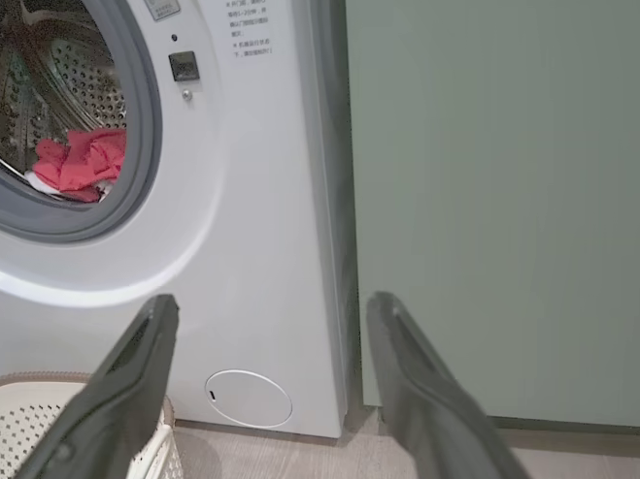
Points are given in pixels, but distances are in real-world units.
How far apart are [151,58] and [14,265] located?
0.34 meters

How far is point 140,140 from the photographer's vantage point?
1.452ft

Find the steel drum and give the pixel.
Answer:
(75, 87)

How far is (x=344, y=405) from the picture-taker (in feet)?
1.98

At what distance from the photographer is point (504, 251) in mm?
449

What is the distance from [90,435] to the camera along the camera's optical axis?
2.64 inches

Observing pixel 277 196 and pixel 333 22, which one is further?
pixel 277 196

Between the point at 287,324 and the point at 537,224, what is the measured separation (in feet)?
0.85

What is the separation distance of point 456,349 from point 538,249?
0.14 m

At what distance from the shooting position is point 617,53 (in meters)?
0.35

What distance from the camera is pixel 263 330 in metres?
0.53

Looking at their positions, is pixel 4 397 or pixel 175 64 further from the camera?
pixel 4 397

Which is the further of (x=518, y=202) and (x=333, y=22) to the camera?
(x=518, y=202)

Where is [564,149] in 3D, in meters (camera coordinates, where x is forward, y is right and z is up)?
(0.395, 0.189, 0.069)

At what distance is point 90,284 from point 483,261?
17.35 inches

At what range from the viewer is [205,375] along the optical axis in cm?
58.8

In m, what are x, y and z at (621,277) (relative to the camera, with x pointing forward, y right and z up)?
(0.448, 0.267, -0.035)

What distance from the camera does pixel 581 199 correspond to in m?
0.41
